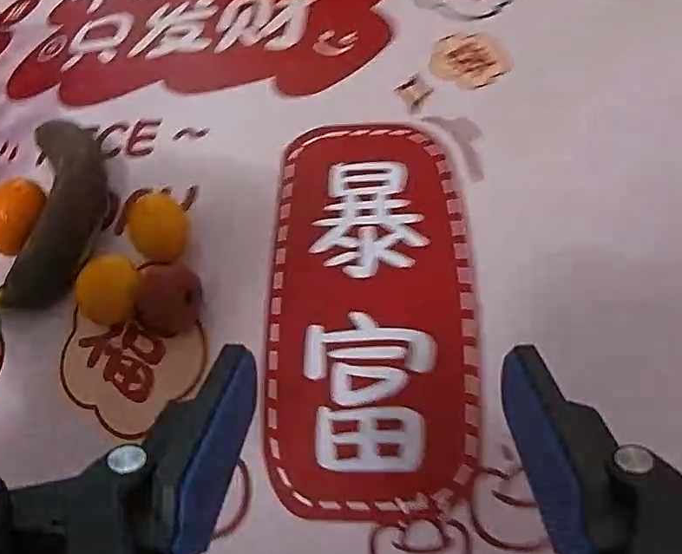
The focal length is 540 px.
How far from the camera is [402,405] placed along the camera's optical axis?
21.9 centimetres

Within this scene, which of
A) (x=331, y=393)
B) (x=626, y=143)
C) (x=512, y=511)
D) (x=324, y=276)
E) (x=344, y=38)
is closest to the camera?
(x=512, y=511)

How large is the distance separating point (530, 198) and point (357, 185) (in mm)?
92

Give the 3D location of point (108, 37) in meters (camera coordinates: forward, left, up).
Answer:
(0.374, 0.195, 0.190)

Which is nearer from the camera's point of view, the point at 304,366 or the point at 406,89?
the point at 304,366

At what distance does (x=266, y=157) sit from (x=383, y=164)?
0.066 meters

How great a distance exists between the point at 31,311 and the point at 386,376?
0.192 metres

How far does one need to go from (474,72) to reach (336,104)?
9.2 cm

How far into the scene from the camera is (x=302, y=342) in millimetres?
237

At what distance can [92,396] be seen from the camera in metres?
0.231

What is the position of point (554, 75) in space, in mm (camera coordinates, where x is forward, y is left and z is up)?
(305, -138, 128)

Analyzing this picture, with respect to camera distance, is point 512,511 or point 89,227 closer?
point 512,511

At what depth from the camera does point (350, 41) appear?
33.8 centimetres

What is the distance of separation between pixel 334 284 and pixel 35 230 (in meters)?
0.162

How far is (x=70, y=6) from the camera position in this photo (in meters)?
0.414

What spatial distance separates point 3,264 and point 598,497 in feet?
1.044

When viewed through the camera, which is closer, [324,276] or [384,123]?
[324,276]

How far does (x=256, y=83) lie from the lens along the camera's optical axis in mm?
323

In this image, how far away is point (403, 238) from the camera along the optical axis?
0.845 ft

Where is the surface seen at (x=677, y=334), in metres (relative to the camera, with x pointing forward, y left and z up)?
(0.217, -0.159, -0.032)

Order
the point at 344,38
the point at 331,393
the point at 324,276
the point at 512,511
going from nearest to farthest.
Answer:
the point at 512,511, the point at 331,393, the point at 324,276, the point at 344,38

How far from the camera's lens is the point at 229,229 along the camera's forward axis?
270 millimetres

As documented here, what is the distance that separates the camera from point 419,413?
0.710 ft
